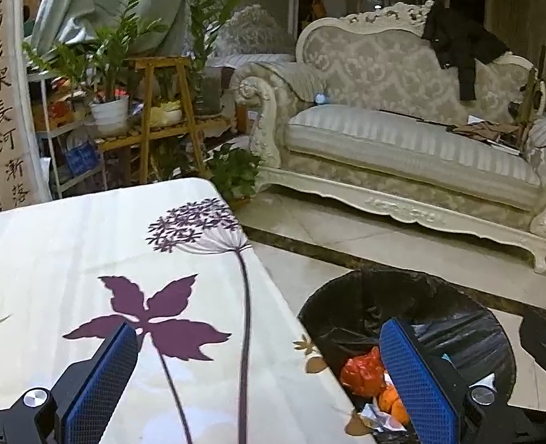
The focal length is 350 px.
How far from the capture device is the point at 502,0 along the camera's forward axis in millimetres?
3578

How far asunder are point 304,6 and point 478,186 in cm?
435.0

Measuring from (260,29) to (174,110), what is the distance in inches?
107.31

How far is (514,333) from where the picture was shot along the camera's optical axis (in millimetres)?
1018

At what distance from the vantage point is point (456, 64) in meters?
1.645

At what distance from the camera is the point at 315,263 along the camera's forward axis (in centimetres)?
137.8

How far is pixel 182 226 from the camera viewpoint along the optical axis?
0.387 meters

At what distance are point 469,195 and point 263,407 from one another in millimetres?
1501

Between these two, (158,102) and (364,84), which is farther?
(364,84)

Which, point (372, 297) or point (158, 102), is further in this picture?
point (158, 102)

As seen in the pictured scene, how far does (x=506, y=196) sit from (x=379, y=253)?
65.1 centimetres

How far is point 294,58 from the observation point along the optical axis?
233.2 centimetres

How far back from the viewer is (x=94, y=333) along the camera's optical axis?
242 millimetres

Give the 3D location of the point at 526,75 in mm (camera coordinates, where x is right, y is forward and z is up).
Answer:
(1558, 1529, 904)

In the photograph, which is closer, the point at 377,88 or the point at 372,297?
the point at 372,297

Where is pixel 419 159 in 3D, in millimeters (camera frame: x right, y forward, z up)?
(638, 1386, 276)

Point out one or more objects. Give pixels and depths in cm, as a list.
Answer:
- counter (41, 262): 31.4 cm

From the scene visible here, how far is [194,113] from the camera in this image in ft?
4.352
